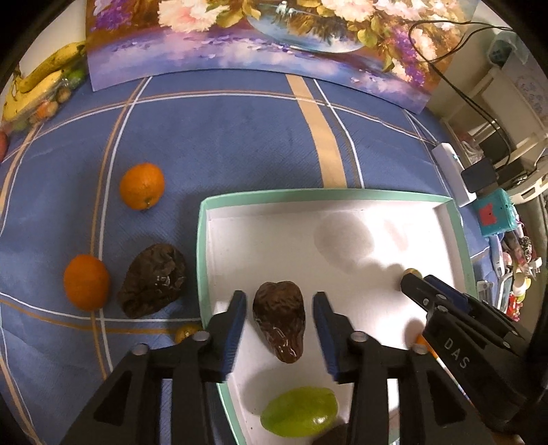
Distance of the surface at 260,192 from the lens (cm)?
~13.0 cm.
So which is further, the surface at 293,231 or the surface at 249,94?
The surface at 249,94.
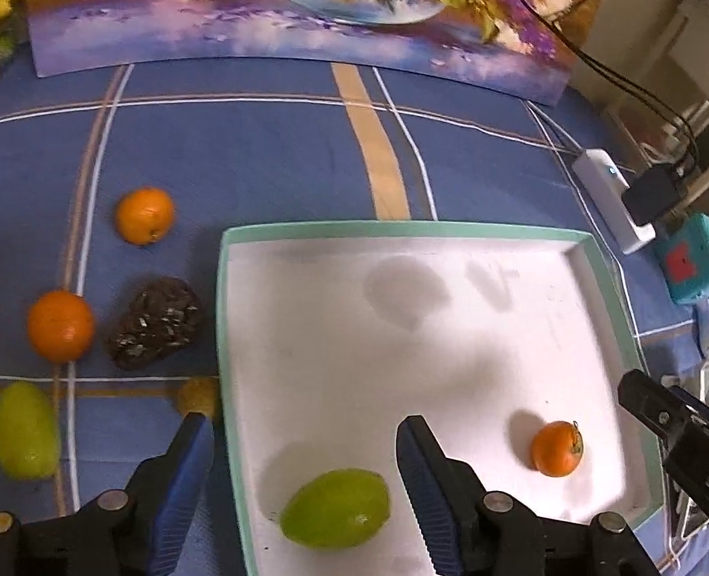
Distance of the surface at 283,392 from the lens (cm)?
~20.6 cm.
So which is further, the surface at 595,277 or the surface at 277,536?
The surface at 595,277.
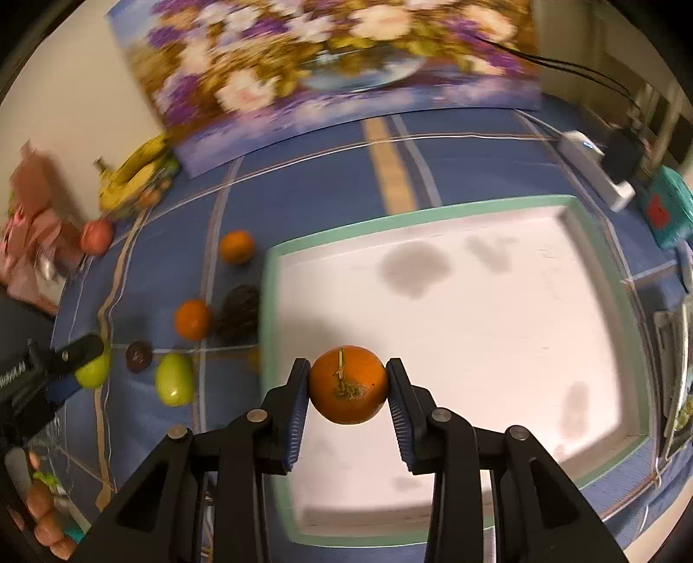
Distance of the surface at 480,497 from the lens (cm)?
~4.3 cm.
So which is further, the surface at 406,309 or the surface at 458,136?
The surface at 458,136.
